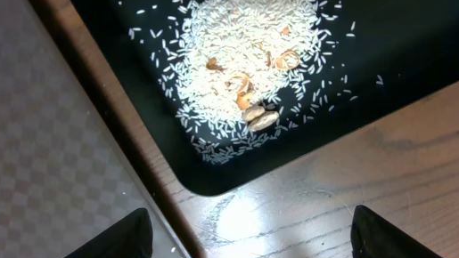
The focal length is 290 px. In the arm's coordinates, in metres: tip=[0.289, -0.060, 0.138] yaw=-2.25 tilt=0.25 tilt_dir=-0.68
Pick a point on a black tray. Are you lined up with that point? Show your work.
Black tray: pixel (436, 33)
Spot straight below the gripper: (246, 137)
Gap right in the image: about 0.146 m
Gap up in the image: about 0.083 m
Image right, in the arm's axes = (cos(yaw), sin(yaw)) = (cos(-2.25), sin(-2.25)) = (-0.628, -0.778)
Image up, in the arm's axes = (-sin(yaw), cos(yaw)) = (0.778, -0.628)
Move = gap right * image right + gap up * image up = 0.146 * (-0.628, -0.778) + 0.083 * (0.778, -0.628) = (-0.027, -0.166) m
Goal = tip + move = (0.289, -0.060) + (-0.027, -0.166) = (0.262, -0.226) m
Length of the move = sqrt((-0.027)^2 + (-0.166)^2) = 0.168 m
Lined up (within 0.02 m)? 0.168 >= 0.02, so no
